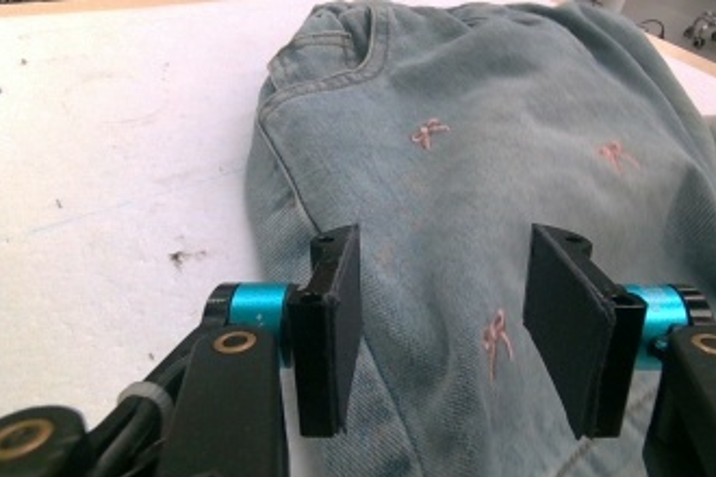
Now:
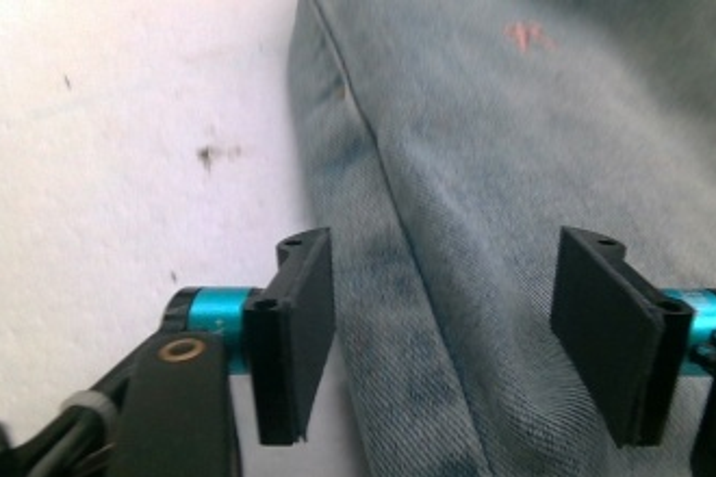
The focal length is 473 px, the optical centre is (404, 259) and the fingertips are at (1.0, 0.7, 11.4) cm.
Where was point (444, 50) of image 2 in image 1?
[368, 167]
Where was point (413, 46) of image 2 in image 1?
[346, 167]
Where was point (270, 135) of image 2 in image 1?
[230, 239]
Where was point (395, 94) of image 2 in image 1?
[337, 202]
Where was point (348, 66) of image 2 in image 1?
[297, 183]
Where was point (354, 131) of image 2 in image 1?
[305, 230]
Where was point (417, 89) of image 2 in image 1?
[353, 198]
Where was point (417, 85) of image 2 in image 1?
[352, 195]
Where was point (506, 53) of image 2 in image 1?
[414, 158]
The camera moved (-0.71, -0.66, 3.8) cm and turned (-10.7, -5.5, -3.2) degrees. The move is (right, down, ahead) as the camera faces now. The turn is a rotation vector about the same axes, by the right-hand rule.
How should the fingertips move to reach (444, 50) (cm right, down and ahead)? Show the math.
In image 1: (368, 167)
Lens distortion: small
With the camera's turn undone = (368, 167) rotated by (10.7, 5.5, 3.2) degrees = (421, 70)
Disparity in x = 421 - 444 = -23 px
Pixels from centre = 421 - 404 = 17 px
Depth = (focal length * move right - pixels from centre * move ahead) / disparity = (473 * (-0.71) - 17 * 3.8) / (-23) = (-335.83 - 64.6) / (-23) = -400.43 / (-23) = 17.4 cm
Right of the camera = (x - centre x) * depth / focal length = (444 - 404) * 17.4 / 473 = 1.5 cm
Down from the camera = (y - centre y) * depth / focal length = (50 - 259) * 17.4 / 473 = -7.7 cm
From the fingertips = (right, down, depth) - fingertips = (1.5, -7.7, 17.4) - (1.0, 0.7, 11.4) = (0.5, -8.4, 6.0) cm
If I closed now, would that point be between the fingertips? no
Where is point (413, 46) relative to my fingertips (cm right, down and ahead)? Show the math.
In image 1: (346, 167)
Lens distortion: small
With the camera's turn undone = (346, 167) rotated by (10.7, 5.5, 3.2) degrees = (398, 70)
Disparity in y = 70 - 46 = 24 px
Pixels from centre = 70 - 259 = -189 px
Depth = (focal length * move down - pixels from centre * move ahead) / disparity = (473 * (-0.66) - (-189) * 3.8) / 24 = (-312.18 - (-718.2)) / 24 = 406.02 / 24 = 16.9 cm
Right of the camera = (x - centre x) * depth / focal length = (413 - 404) * 16.9 / 473 = 0.3 cm
Down from the camera = (y - centre y) * depth / focal length = (46 - 259) * 16.9 / 473 = -7.6 cm
From the fingertips = (right, down, depth) - fingertips = (0.3, -7.6, 16.9) - (1.0, 0.7, 11.4) = (-0.7, -8.3, 5.5) cm
If I closed now, would that point be between the fingertips? no
